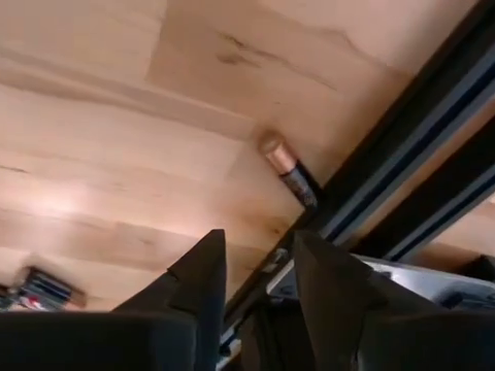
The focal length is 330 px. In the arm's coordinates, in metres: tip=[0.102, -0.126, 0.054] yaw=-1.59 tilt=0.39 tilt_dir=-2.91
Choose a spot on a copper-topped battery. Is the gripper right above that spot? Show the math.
Copper-topped battery: pixel (287, 168)
Spot straight below the gripper: (235, 136)
Offset right in the image ≈ 0.026 m
Offset up in the image ≈ -0.018 m
Image right, in the arm's axes = (cos(yaw), sin(yaw)) = (cos(-1.59), sin(-1.59)) = (-0.019, -1.000)
Image up, in the arm's axes = (-sin(yaw), cos(yaw)) = (1.000, -0.019)
Move = offset right · image right + offset up · image up = 0.026 · (-0.019, -1.000) + (-0.018) · (1.000, -0.019) = (-0.018, -0.026) m
New position = tip + move = (0.102, -0.126) + (-0.018, -0.026) = (0.084, -0.152) m
Distance to move = √((-0.018)² + (-0.026)²) = 0.032 m
Lined up (within 0.02 m)? 0.032 ≥ 0.02, so no
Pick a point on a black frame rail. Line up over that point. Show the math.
Black frame rail: pixel (426, 152)
Spot straight below the gripper: (235, 136)
Offset right in the image ≈ 0.089 m
Offset up in the image ≈ -0.005 m
Image right, in the arm's axes = (cos(yaw), sin(yaw)) = (cos(-1.59), sin(-1.59)) = (-0.019, -1.000)
Image up, in the arm's axes = (-sin(yaw), cos(yaw)) = (1.000, -0.019)
Move = offset right · image right + offset up · image up = 0.089 · (-0.019, -1.000) + (-0.005) · (1.000, -0.019) = (-0.007, -0.089) m
New position = tip + move = (0.102, -0.126) + (-0.007, -0.089) = (0.095, -0.215) m
Distance to move = √((-0.007)² + (-0.089)²) = 0.089 m
Lined up before the move (within 0.02 m)? 0.089 ≥ 0.02, so no
